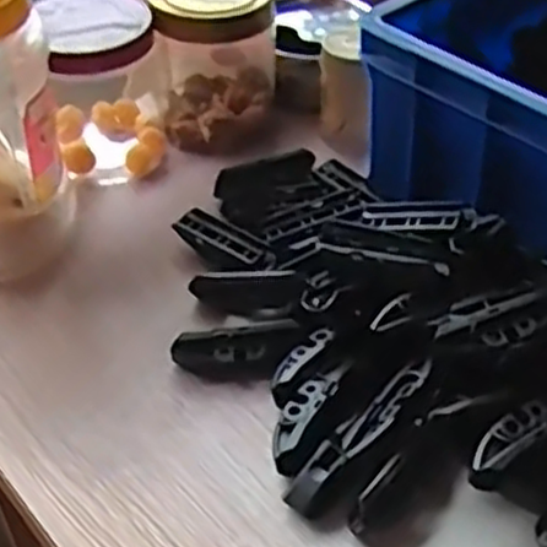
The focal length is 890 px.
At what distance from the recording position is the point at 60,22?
1.887 feet

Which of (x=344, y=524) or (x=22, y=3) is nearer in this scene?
(x=344, y=524)

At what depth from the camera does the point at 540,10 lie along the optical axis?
621mm

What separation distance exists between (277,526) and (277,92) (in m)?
0.341

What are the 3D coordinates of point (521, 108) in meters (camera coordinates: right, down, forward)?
(0.125, -0.083, 0.448)

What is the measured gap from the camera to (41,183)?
0.519m

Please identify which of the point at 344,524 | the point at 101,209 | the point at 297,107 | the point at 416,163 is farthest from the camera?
the point at 297,107

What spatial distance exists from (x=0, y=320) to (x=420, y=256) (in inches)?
9.75

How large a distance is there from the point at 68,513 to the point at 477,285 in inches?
9.22

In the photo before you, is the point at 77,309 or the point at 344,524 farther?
the point at 77,309

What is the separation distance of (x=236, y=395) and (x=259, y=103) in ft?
0.837

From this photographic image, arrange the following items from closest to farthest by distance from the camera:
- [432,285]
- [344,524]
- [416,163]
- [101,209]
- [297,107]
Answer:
[344,524], [432,285], [416,163], [101,209], [297,107]

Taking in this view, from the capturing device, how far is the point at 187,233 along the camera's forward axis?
549 mm

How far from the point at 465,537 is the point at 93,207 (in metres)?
0.324

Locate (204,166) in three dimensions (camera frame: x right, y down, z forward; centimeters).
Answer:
(-4.8, -7.4, 61.9)

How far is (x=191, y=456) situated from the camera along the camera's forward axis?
0.442 m

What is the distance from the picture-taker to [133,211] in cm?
59.4

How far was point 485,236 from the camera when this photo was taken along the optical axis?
1.583ft

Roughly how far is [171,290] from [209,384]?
8.4cm

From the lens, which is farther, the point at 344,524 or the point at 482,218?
the point at 482,218

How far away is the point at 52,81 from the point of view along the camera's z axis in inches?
20.46

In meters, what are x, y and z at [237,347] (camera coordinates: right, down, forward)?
(-0.019, 0.040, 0.473)

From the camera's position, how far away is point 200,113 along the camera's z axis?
0.649 m
